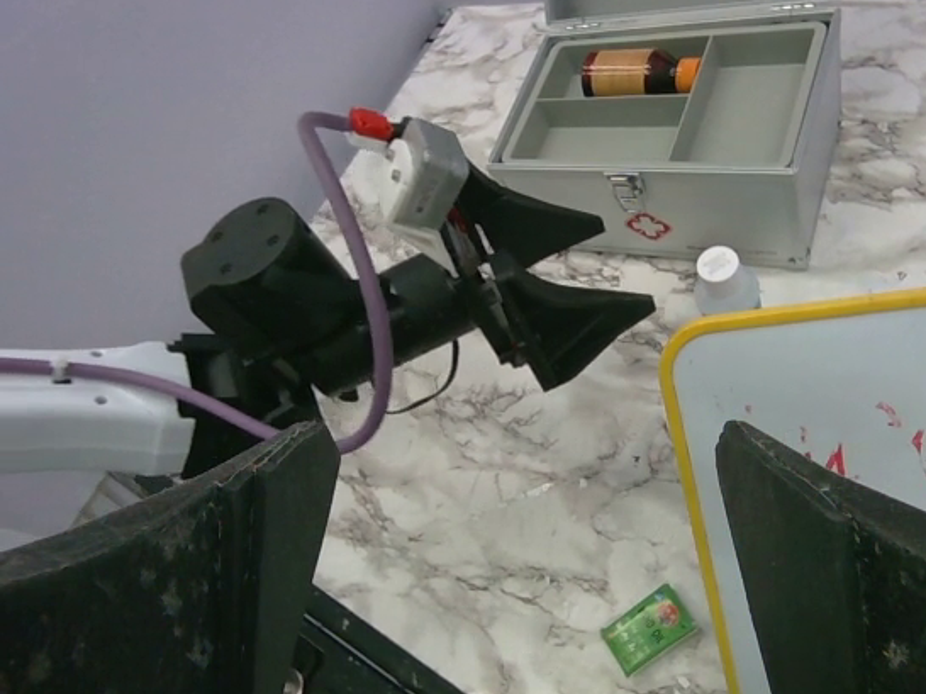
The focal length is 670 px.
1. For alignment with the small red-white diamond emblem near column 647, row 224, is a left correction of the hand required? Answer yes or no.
no
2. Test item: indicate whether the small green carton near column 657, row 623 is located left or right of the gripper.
The small green carton near column 657, row 623? right.
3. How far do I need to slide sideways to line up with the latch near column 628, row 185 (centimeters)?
About 6.8 centimeters right.
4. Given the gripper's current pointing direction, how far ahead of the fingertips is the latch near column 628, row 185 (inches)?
13.2 inches along the approach axis.
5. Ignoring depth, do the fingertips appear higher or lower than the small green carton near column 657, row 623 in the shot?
In the shot, the fingertips appear higher than the small green carton near column 657, row 623.
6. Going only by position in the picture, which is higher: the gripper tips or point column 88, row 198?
Point column 88, row 198 is higher in the picture.
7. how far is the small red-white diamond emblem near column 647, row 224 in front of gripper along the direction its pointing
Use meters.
The small red-white diamond emblem near column 647, row 224 is 0.355 meters ahead.
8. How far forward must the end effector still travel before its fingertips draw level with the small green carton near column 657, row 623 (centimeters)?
The small green carton near column 657, row 623 is 6.5 centimeters ahead.
